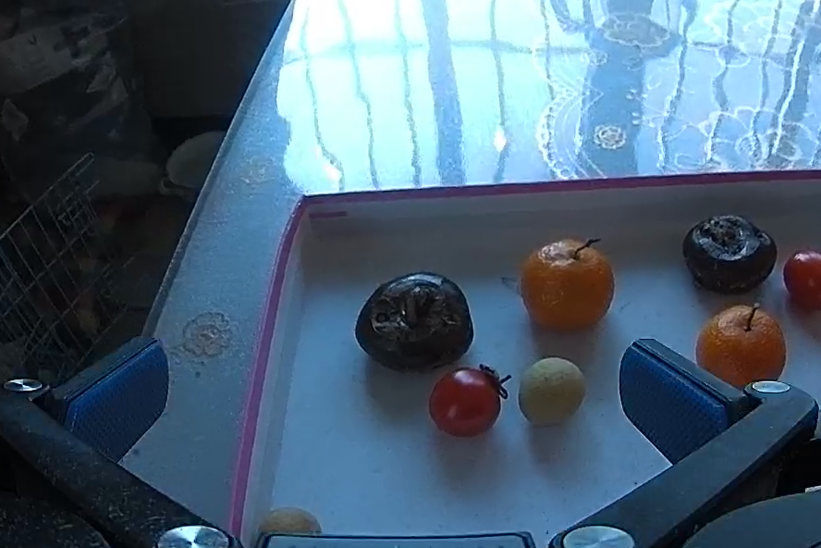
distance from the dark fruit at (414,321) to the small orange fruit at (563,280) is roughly 6.5 centimeters
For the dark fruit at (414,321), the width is 4.9 centimeters.
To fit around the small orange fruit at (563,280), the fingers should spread 4.2 centimeters.
